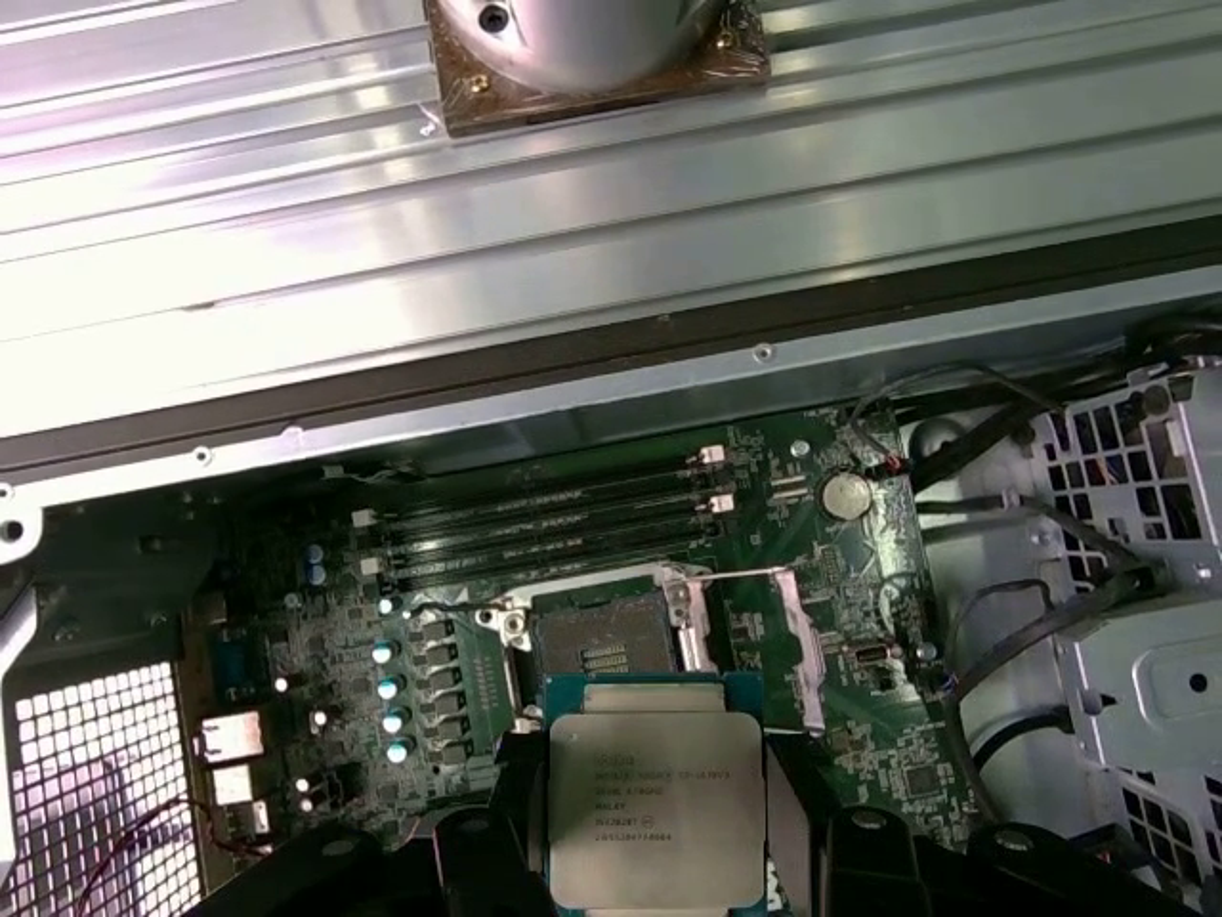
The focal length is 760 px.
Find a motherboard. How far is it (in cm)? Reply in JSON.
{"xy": [409, 606], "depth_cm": 32.4}
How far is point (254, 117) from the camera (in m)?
0.370
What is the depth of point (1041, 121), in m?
0.358
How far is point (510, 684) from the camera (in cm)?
31.3
